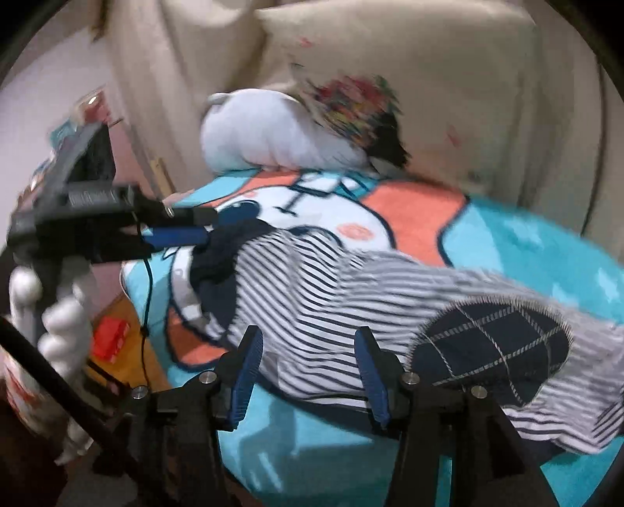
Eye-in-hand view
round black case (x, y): Not in the image
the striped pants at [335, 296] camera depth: 182 mm
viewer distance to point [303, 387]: 141 mm
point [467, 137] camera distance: 202 mm
